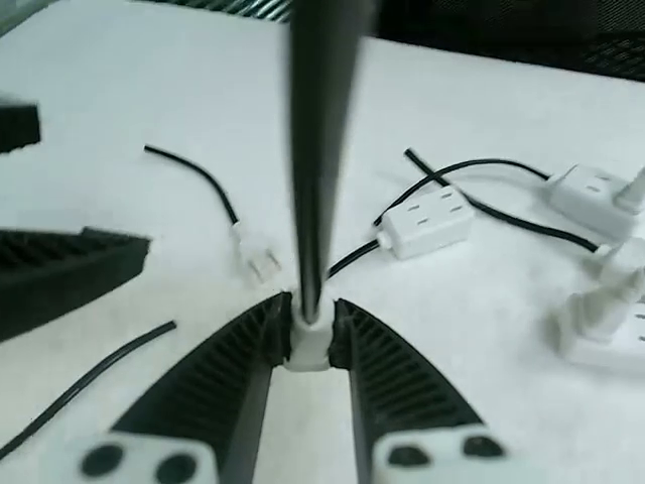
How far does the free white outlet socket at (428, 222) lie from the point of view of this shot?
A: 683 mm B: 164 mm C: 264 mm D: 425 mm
C
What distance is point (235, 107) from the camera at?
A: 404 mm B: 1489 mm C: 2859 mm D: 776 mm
A
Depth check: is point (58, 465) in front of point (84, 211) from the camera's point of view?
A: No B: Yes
B
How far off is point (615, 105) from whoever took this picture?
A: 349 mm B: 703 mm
A
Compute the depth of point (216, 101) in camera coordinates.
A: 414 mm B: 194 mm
A
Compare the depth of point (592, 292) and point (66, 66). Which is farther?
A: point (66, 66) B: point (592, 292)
A
